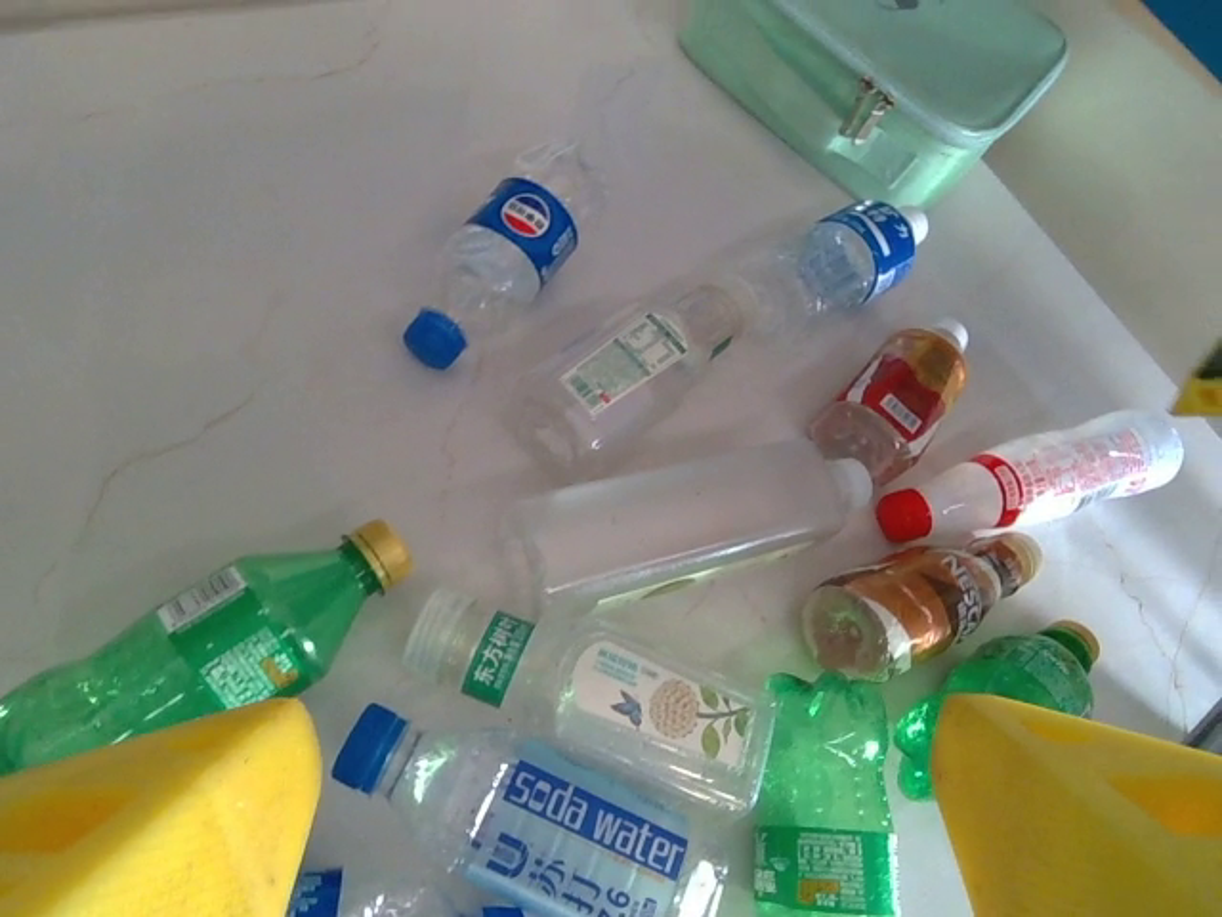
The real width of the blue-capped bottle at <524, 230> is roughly 5.2 centimetres.
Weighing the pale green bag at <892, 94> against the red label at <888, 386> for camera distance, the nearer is the red label.
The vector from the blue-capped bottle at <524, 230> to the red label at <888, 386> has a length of 22.4 centimetres.
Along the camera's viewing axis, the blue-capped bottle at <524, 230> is 40.9 centimetres out.
